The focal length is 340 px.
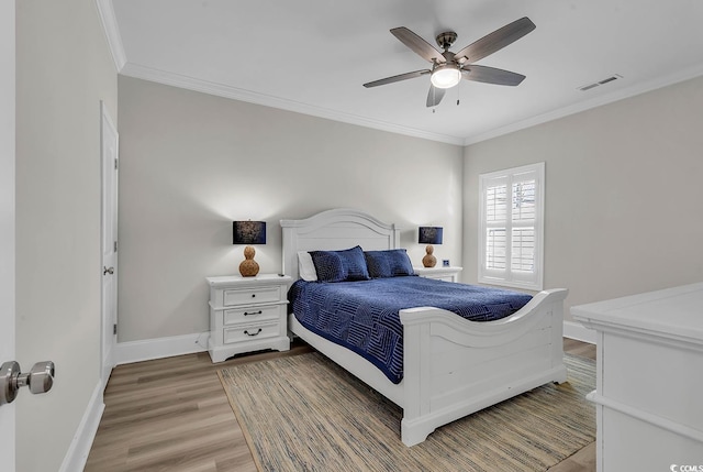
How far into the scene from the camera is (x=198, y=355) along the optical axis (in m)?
3.37

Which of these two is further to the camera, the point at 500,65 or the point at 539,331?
the point at 500,65

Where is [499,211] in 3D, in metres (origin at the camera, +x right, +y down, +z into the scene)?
(2.11, -0.35, 4.93)

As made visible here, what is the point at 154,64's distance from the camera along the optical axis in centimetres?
313

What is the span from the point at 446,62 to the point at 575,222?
8.83 feet

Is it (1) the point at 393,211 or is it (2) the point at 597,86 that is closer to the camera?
(2) the point at 597,86

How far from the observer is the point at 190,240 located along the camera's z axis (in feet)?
11.3

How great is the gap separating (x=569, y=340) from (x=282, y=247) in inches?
135

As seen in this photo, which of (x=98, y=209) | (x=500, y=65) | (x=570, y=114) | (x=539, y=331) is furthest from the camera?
(x=570, y=114)

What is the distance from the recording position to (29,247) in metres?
1.16

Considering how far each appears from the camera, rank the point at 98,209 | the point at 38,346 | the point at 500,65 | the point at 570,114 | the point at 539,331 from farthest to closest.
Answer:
the point at 570,114, the point at 500,65, the point at 539,331, the point at 98,209, the point at 38,346

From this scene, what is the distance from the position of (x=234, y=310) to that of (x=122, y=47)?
242 centimetres

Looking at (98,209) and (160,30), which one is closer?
(98,209)

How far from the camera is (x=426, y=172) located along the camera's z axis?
16.9 feet

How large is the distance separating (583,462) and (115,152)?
3942 millimetres

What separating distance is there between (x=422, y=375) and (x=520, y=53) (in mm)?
2686

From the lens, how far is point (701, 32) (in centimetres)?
259

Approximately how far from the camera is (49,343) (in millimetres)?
1340

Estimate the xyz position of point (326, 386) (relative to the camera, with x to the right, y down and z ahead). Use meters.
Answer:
(-0.19, 1.17, 2.67)

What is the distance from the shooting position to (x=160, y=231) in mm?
3320

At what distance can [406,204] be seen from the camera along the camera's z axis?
4.96 metres

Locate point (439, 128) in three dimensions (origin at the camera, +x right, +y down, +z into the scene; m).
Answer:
(1.26, -1.54, 4.92)

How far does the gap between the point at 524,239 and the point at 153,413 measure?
4.41 m
